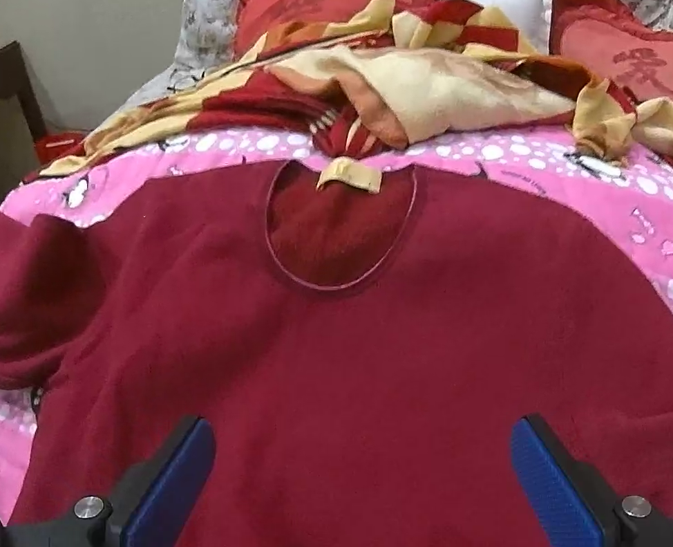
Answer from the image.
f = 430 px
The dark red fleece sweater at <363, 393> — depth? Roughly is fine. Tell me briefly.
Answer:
About 8 inches.
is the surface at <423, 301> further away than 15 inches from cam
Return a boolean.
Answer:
False
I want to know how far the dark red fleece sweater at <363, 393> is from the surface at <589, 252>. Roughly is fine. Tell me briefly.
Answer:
It comes to 6 inches.
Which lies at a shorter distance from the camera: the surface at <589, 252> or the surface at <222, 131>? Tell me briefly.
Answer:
That would be the surface at <589, 252>.
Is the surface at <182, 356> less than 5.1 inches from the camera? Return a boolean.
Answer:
False
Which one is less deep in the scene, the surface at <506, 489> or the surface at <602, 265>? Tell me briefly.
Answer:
Looks like the surface at <506, 489>.
